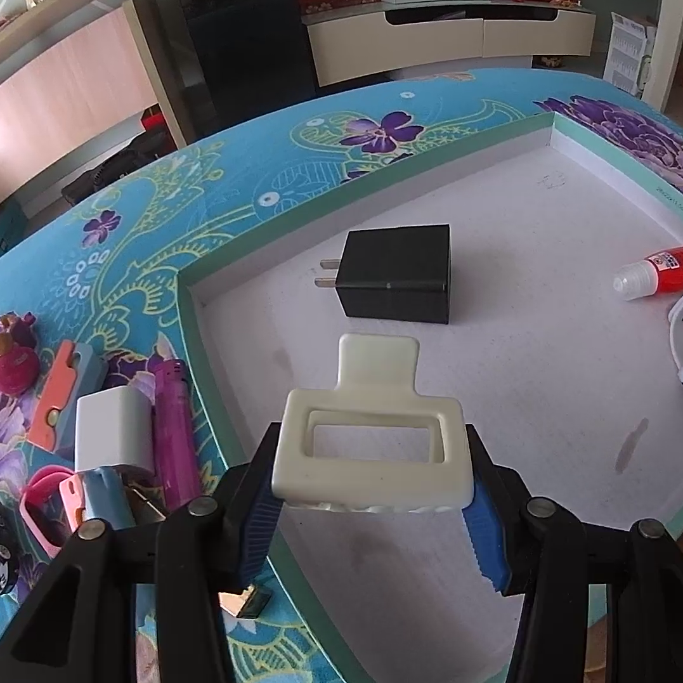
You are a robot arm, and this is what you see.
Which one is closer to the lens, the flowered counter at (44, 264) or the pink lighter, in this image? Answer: The pink lighter.
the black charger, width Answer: 5.2 cm.
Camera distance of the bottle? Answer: 16.2 cm.
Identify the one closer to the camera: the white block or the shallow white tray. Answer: The white block.
